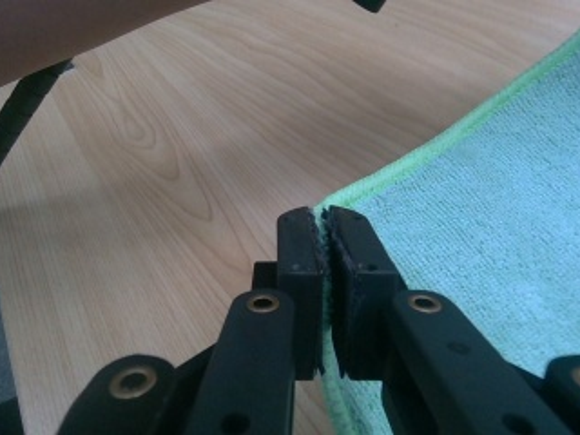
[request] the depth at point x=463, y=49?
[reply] About 0.269 m
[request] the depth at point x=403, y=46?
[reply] About 0.282 m
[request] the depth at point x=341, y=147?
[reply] About 0.218 m
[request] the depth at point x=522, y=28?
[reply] About 0.280 m
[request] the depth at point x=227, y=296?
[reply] About 0.165 m
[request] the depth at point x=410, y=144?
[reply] About 0.213 m
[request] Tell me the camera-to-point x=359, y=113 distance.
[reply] About 0.236 m
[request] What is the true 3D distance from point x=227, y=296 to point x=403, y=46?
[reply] About 0.223 m
